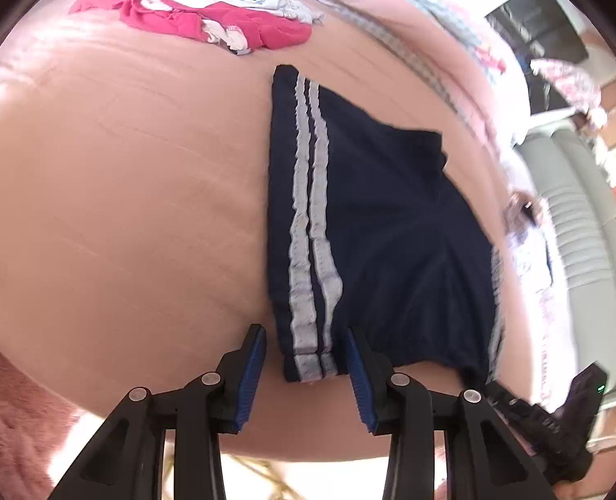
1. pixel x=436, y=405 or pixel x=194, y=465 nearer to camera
Pixel x=194, y=465
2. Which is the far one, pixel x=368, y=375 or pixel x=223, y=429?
Pixel x=368, y=375
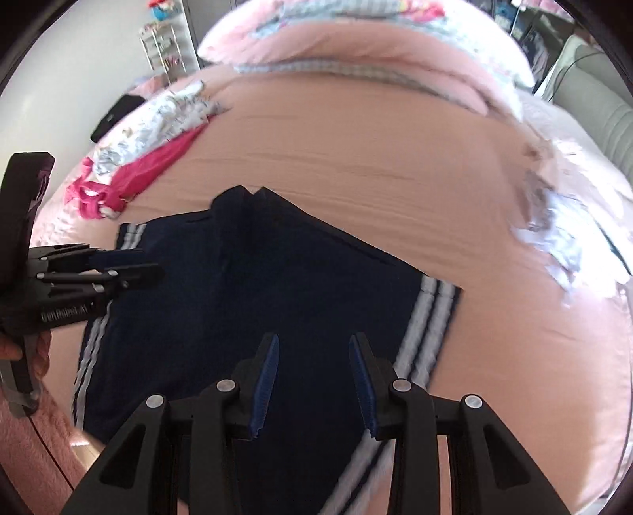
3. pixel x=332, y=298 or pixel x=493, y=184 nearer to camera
Pixel x=332, y=298
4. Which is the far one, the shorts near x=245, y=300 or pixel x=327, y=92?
Pixel x=327, y=92
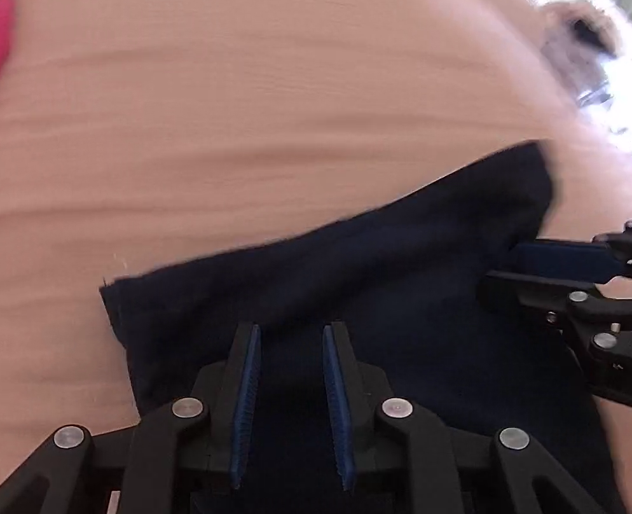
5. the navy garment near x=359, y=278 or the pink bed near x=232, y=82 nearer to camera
The navy garment
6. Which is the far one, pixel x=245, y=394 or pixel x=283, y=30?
Pixel x=283, y=30
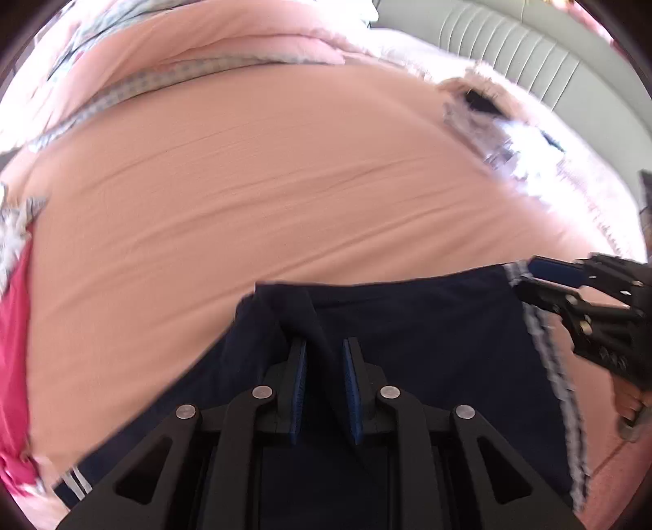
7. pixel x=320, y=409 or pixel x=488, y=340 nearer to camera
Pixel x=320, y=409
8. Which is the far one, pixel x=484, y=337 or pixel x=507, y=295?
Pixel x=507, y=295
